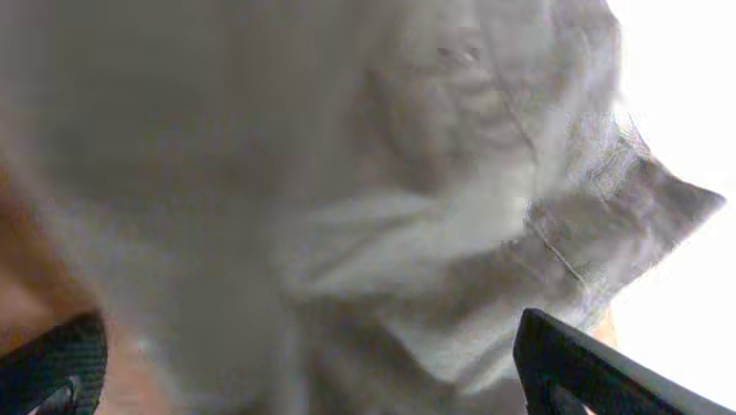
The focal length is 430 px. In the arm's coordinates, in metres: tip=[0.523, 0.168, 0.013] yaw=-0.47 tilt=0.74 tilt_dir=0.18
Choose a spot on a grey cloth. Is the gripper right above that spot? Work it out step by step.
Grey cloth: at (418, 195)
Spot straight below the gripper: (243, 301)
Gap right in the picture ≈ 0.066 m
Gap up in the picture ≈ 0.028 m
Picture right, in the arm's axes = (cos(yaw), sin(yaw)) = (cos(-0.47), sin(-0.47)) = (0.892, -0.453)
Picture up, in the arm's axes = (-sin(yaw), cos(yaw)) = (0.453, 0.892)
Move = gap right × picture right + gap up × picture up = 0.066 × (0.892, -0.453) + 0.028 × (0.453, 0.892) = (0.072, -0.005) m
Goal = tip + move = (0.523, 0.168) + (0.072, -0.005) = (0.595, 0.163) m
Length of the move = √(0.072² + (-0.005)²) = 0.072 m
Lined up (within 0.02 m)? 0.072 ≥ 0.02, so no
